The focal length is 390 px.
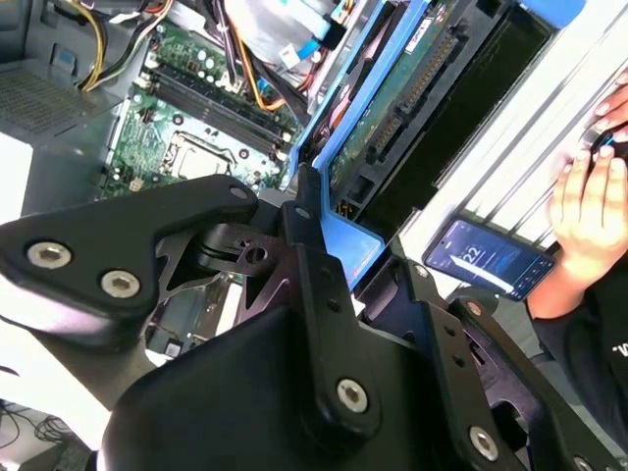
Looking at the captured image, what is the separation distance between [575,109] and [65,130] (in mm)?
490

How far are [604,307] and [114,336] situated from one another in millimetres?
699

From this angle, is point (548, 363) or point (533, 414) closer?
point (533, 414)

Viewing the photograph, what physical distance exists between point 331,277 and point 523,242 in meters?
0.470

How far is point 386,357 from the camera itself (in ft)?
0.286

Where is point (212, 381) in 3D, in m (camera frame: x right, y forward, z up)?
(-0.017, 0.064, -0.025)

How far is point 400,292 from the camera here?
123 millimetres

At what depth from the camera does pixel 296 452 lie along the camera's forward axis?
6.0 cm

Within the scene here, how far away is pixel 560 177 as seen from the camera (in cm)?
44.2

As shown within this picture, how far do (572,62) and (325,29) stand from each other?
0.329 metres

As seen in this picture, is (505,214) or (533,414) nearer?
(533,414)

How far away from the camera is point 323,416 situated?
0.061 meters

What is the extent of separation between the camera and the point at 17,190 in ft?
0.944

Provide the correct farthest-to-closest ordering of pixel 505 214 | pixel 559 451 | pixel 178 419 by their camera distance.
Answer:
pixel 505 214, pixel 559 451, pixel 178 419

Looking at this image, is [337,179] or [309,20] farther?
[309,20]

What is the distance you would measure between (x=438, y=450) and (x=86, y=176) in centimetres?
43.1

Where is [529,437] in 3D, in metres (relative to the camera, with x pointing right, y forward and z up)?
(0.051, 0.091, -0.049)

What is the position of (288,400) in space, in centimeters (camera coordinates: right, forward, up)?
(-0.4, 6.7, -2.9)

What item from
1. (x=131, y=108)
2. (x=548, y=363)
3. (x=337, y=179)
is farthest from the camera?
(x=548, y=363)

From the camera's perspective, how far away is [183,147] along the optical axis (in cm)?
41.0

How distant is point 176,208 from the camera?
0.093 metres

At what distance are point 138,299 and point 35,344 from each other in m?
0.017

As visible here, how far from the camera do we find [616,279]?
548mm
